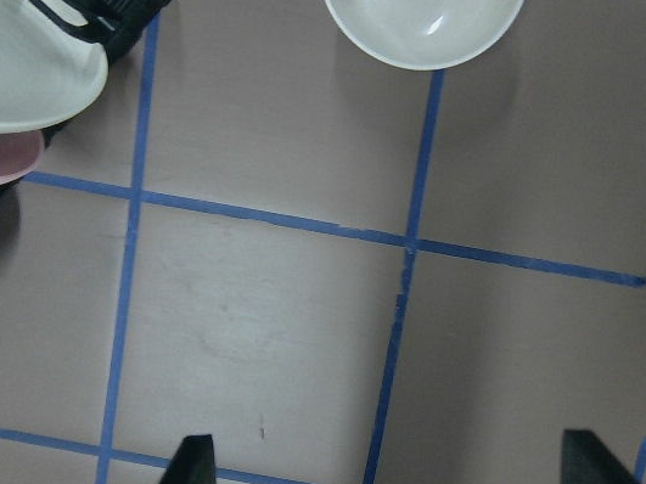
Along the viewing direction, how far away is the surface at <55, 266>? (Unit: millimetres) -> Around 501 millimeters.
Next, the distance between the surface at <134, 438> and the surface at <69, 107>. (Unit: millimetres) -> Around 297 millimeters.
Estimate how far from the lens the surface at <489, 101> is. (Unit: millimetres) -> Around 470 millimeters.
Distance of the surface at <332, 184> from the lens? (Unit: millimetres) -> Around 483 millimeters.
Which of the two, the surface at <454, 398> or the surface at <69, 107>, is further from the camera? -> The surface at <454, 398>.
